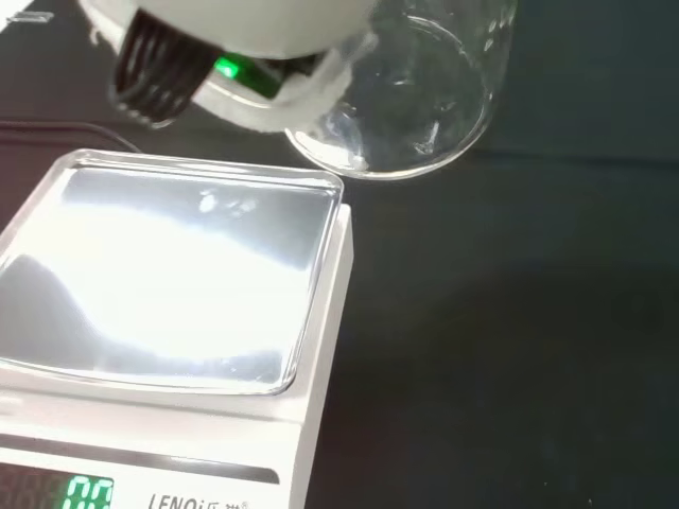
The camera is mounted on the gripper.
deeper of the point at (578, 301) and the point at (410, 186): the point at (410, 186)
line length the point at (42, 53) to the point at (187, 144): 8.7 inches
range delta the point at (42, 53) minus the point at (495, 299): 8.5 inches
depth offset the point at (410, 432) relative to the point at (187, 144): -6.6 inches
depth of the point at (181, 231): 14.8 inches
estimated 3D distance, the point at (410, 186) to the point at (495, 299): 4.7 inches
